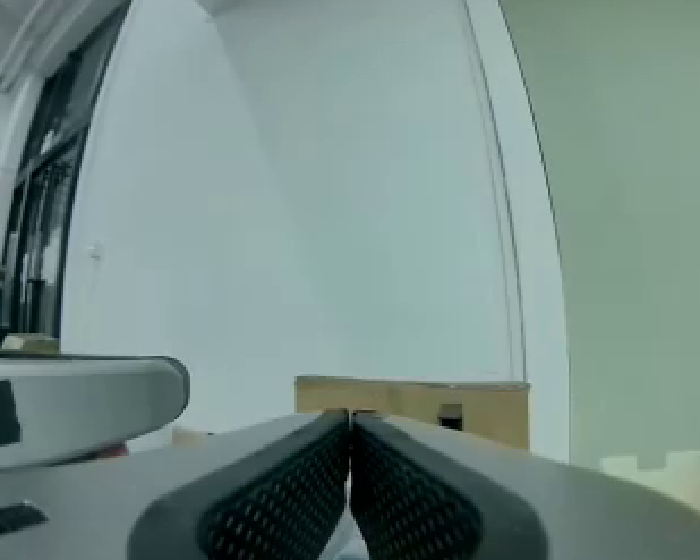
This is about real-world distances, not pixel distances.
**Question:** Estimate the distance that separates the spot at pixel (x=361, y=180) and the spot at pixel (x=263, y=241).
**Answer:** 38.2 cm

**Question:** Between the spot at pixel (x=100, y=121) and the spot at pixel (x=263, y=241), what's closest to the camera?
**Answer:** the spot at pixel (x=263, y=241)

**Question:** what is distance of the spot at pixel (x=542, y=416) to the camera
**Answer:** 68.7 cm

